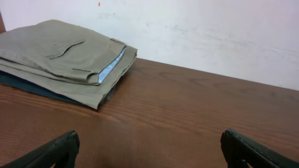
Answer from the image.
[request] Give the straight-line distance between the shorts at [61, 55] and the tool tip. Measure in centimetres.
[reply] approximately 35.1 cm
